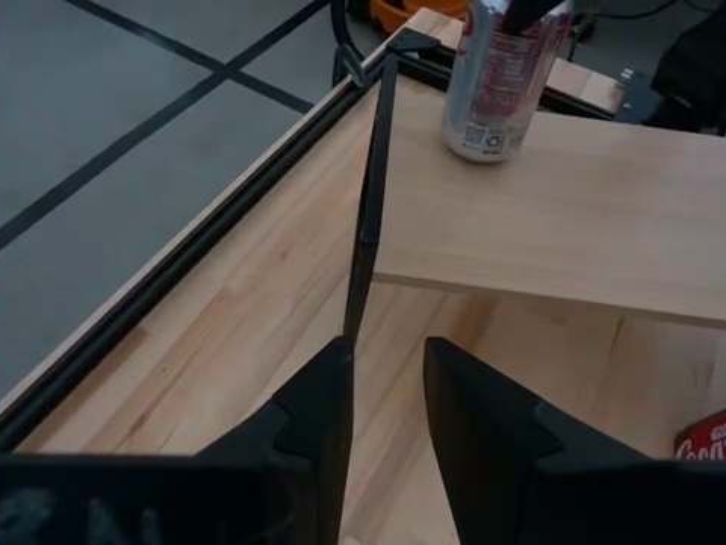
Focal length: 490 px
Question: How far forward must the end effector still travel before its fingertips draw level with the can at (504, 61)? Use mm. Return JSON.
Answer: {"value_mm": 241}

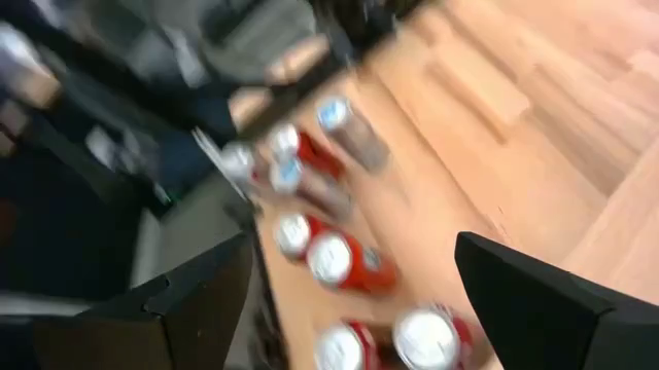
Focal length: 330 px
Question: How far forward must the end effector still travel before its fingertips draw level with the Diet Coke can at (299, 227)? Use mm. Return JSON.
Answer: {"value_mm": 267}

